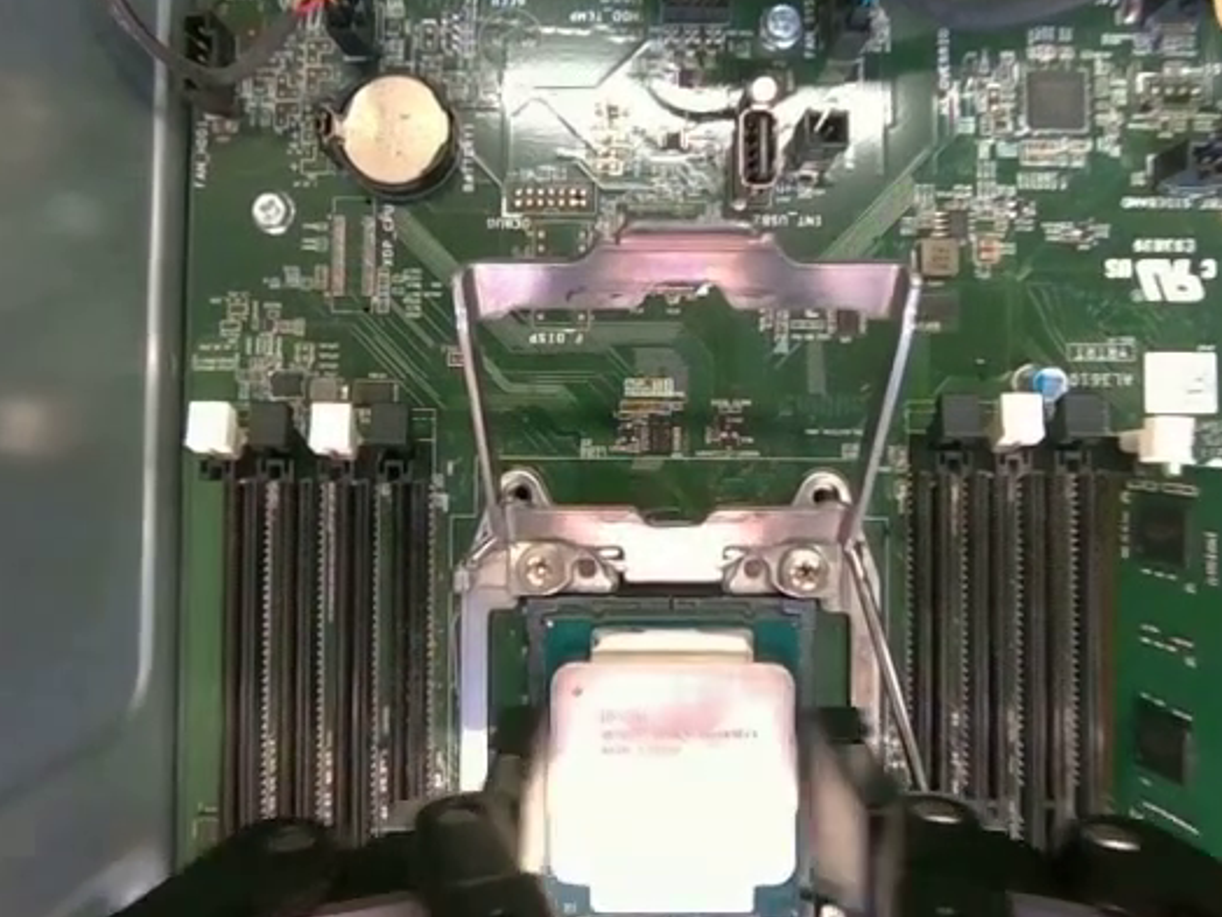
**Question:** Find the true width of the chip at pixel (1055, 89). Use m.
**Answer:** 0.011 m wide.

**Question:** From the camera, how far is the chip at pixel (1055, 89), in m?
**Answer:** It's roughly 0.171 m from the lens.

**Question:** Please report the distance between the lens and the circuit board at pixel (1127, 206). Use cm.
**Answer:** 17.1 cm or so.

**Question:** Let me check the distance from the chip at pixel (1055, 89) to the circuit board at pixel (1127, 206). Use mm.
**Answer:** My estimate is 26 mm.

